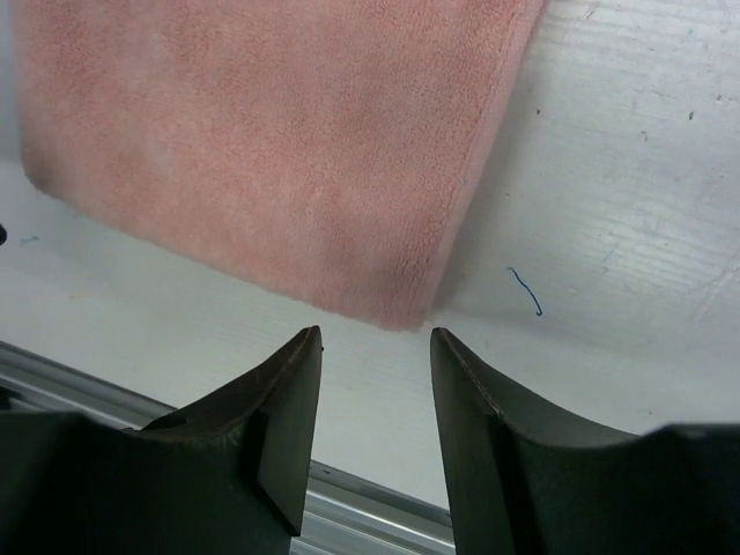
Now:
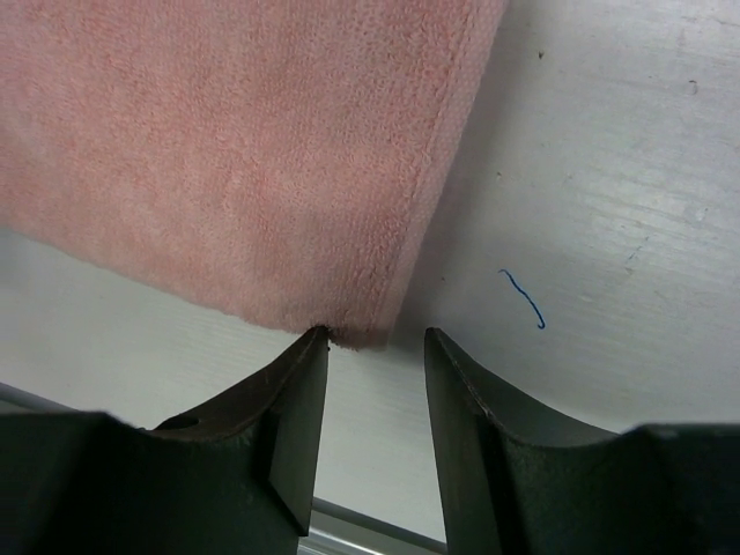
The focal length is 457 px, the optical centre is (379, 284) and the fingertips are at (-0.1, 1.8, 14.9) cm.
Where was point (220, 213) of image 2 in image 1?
[303, 217]
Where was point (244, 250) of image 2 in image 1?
[319, 246]
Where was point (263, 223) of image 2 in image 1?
[335, 226]
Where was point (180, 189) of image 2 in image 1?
[275, 199]
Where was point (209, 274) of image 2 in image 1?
[288, 265]
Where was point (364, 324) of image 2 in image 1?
[406, 307]
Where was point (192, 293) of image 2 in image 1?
[271, 281]
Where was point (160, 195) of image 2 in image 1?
[258, 204]
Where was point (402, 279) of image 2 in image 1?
[438, 270]
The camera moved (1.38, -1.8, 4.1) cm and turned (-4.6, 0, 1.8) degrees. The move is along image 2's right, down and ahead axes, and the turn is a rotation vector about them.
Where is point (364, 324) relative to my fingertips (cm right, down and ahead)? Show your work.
Match in image 1: (406, 307)
Lens distortion: small
Without the rotation = (406, 307) rotated by (4.6, 0, -1.8) degrees = (406, 269)
Parallax in y = 269 - 324 = -55 px
Pixels from centre = 269 - 284 = -15 px
Depth = (focal length * move down - pixels from centre * move ahead) / parallax = (457 * (-1.8) - (-15) * 4.1) / (-55) = (-822.6 - (-61.5)) / (-55) = -761.1 / (-55) = 13.8 cm
Right of the camera = (x - centre x) * depth / focal length = (364 - 379) * 13.8 / 457 = -0.5 cm
Down from the camera = (y - centre y) * depth / focal length = (324 - 284) * 13.8 / 457 = 1.2 cm
From the fingertips = (right, down, depth) - fingertips = (-0.5, 1.2, 13.8) - (-0.1, 1.8, 14.9) = (-0.4, -0.6, -1.1) cm
Would closing now pinch that exact spot? maybe
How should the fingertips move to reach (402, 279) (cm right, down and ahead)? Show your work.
Match in image 1: (438, 270)
Lens distortion: small
Without the rotation = (438, 270) rotated by (4.6, 0, -1.8) degrees = (437, 231)
Parallax in y = 231 - 279 = -48 px
Pixels from centre = 231 - 284 = -53 px
Depth = (focal length * move down - pixels from centre * move ahead) / parallax = (457 * (-1.8) - (-53) * 4.1) / (-48) = (-822.6 - (-217.3)) / (-48) = -605.3 / (-48) = 12.6 cm
Right of the camera = (x - centre x) * depth / focal length = (402 - 379) * 12.6 / 457 = 0.6 cm
Down from the camera = (y - centre y) * depth / focal length = (279 - 284) * 12.6 / 457 = -0.1 cm
From the fingertips = (right, down, depth) - fingertips = (0.6, -0.1, 12.6) - (-0.1, 1.8, 14.9) = (0.7, -1.9, -2.3) cm
Would closing now pinch that exact spot? no
